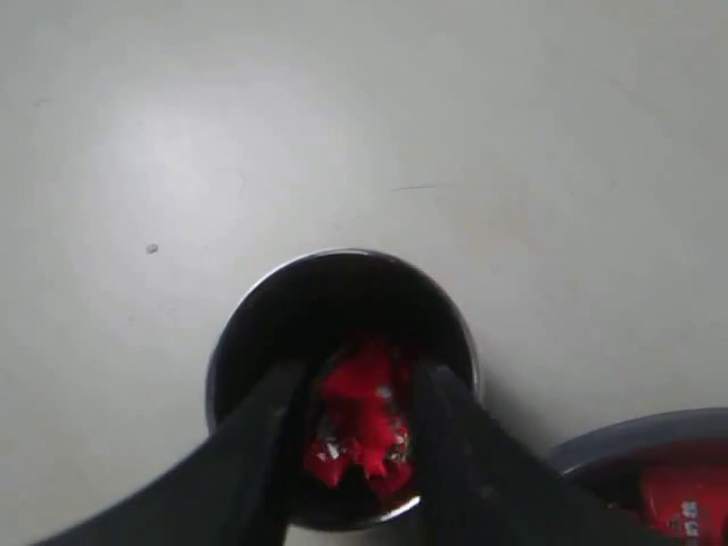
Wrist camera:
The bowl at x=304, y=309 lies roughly two inches from the fingertips.
